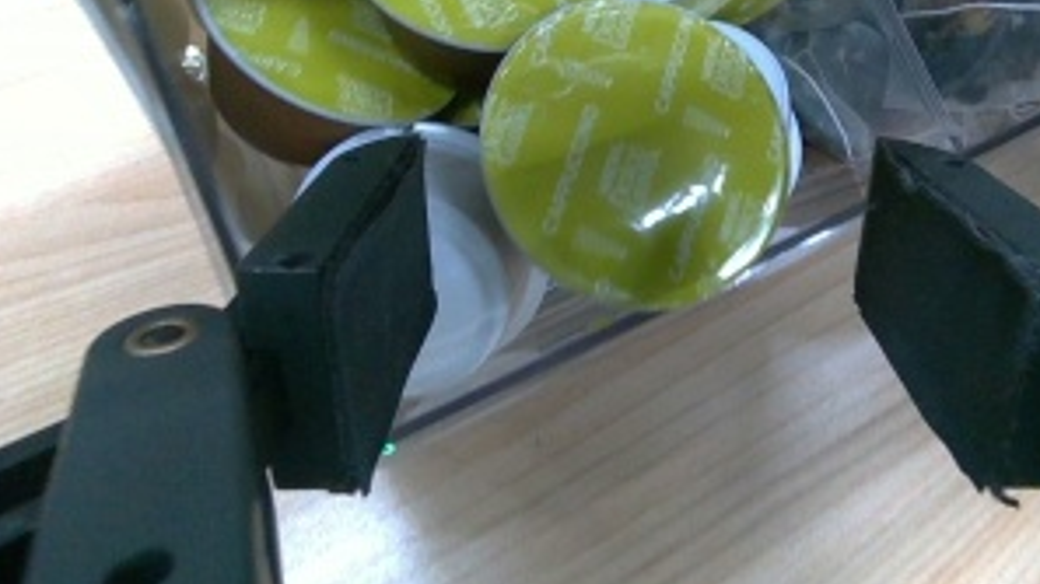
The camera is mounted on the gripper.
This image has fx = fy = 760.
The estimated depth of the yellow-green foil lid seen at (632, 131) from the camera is 124 millimetres.
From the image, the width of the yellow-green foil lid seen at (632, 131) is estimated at 52 millimetres.
